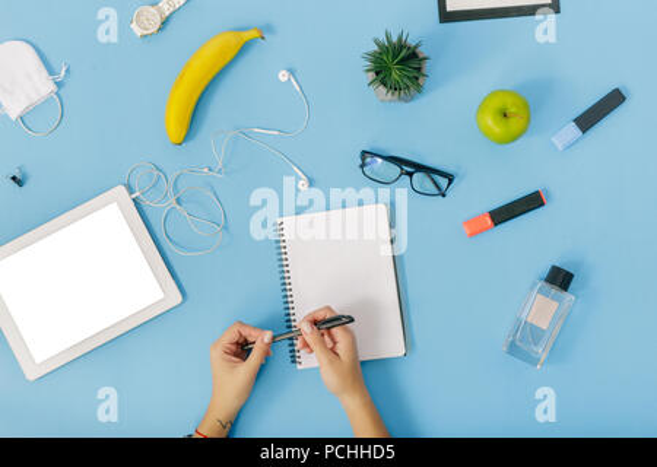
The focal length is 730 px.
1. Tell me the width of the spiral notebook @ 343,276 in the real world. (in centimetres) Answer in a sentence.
From the image, the width of the spiral notebook @ 343,276 is estimated at 16.6 centimetres.
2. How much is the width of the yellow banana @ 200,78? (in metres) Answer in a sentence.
A grasp on the yellow banana @ 200,78 requires a jaw opening of about 0.040 metres.
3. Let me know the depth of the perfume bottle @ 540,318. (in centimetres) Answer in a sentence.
Along the camera's viewing axis, the perfume bottle @ 540,318 is 100.6 centimetres out.
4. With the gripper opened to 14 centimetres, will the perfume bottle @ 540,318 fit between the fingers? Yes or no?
Yes
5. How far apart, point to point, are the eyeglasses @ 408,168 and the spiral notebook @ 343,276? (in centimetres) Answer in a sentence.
The distance of the eyeglasses @ 408,168 from the spiral notebook @ 343,276 is about 17.5 centimetres.
